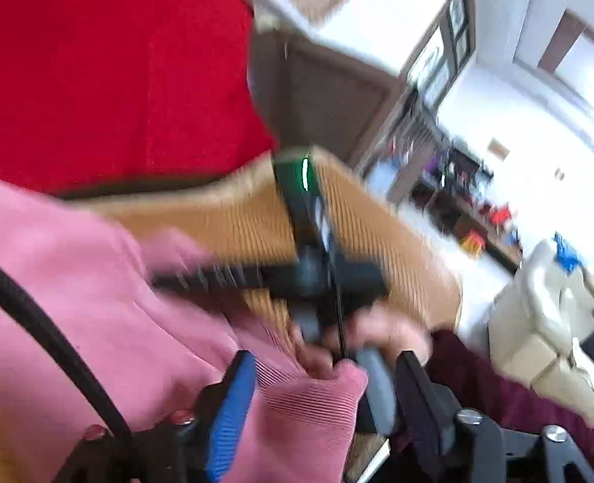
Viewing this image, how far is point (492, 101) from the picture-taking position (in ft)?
11.259

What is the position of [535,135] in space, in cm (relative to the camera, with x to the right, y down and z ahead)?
(331.8, -165.1, 319.9)

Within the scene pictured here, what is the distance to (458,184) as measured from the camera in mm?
3581

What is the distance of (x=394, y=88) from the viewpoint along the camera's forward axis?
914mm

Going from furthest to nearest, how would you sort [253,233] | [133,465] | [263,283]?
[253,233] > [263,283] > [133,465]

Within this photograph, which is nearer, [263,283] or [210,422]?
[210,422]

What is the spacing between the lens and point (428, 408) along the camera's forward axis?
0.075 meters

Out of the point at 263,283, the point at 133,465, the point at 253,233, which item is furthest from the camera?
the point at 253,233

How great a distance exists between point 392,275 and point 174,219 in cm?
42.4

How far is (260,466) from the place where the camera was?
0.109 metres

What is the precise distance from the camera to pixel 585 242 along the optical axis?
2944 mm

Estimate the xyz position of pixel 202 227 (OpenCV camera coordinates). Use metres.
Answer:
(-0.168, -0.026, 0.527)

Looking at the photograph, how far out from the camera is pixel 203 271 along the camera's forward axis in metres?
0.157

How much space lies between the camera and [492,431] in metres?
0.057

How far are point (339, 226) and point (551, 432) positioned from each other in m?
0.570

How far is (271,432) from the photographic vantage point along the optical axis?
0.398 feet

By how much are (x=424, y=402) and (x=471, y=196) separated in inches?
164.28

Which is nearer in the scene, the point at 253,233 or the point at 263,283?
the point at 263,283

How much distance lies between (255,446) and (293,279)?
0.114 meters

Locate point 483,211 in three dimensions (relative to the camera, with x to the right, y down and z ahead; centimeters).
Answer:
(245.0, -45.6, 352.1)

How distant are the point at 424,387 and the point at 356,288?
0.446ft

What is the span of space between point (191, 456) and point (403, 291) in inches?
21.91
